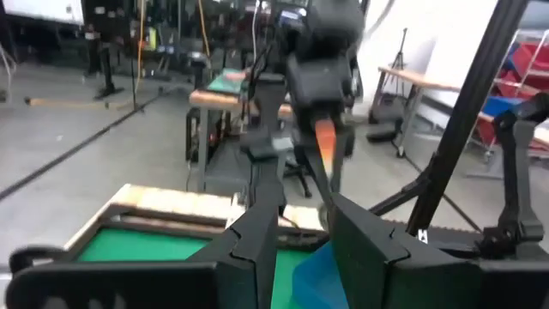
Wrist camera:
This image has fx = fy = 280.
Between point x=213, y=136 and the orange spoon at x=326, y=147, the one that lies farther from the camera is point x=213, y=136.
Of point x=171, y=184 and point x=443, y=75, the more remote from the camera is point x=443, y=75.
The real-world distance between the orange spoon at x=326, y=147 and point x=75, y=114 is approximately 3.76 meters.
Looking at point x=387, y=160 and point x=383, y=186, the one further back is point x=387, y=160.
